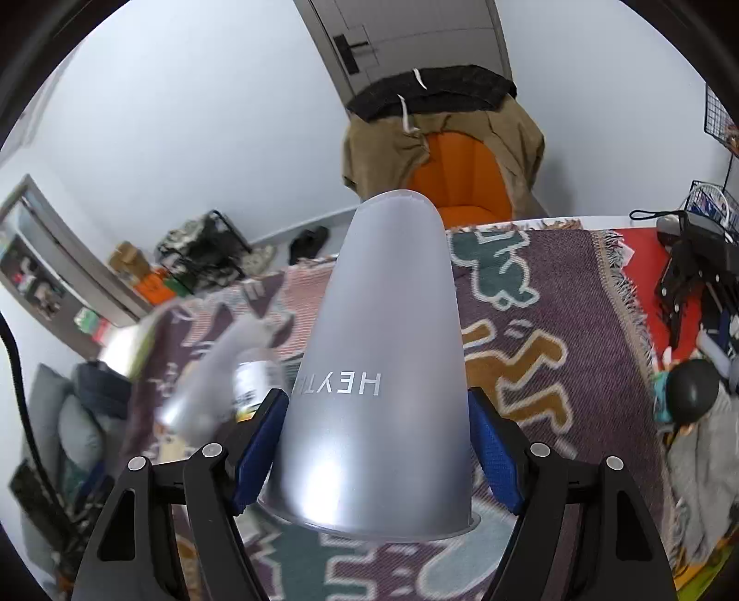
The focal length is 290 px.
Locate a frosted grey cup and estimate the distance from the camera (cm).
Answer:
(383, 370), 9.0 cm

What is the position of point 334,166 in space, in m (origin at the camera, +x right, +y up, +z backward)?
(-0.226, 0.859, -1.446)

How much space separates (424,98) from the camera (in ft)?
2.025

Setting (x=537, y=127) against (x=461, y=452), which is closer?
(x=461, y=452)

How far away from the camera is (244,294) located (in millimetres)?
408

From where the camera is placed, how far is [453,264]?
1.086 ft

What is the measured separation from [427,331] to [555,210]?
4.564 ft

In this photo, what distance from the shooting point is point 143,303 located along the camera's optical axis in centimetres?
212.9

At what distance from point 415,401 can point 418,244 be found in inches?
2.87

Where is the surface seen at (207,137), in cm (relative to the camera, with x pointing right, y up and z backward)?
(-95.6, 103.5, -118.6)

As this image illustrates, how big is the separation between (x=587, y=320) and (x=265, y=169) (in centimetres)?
170.4

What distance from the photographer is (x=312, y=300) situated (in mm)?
383

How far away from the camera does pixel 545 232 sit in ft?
0.987

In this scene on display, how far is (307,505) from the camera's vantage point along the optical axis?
0.220 ft

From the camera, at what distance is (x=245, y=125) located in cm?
117.3

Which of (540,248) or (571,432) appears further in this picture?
(540,248)

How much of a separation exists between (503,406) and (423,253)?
0.624 feet

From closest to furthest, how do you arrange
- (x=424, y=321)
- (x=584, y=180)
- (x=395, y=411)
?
(x=395, y=411) < (x=424, y=321) < (x=584, y=180)
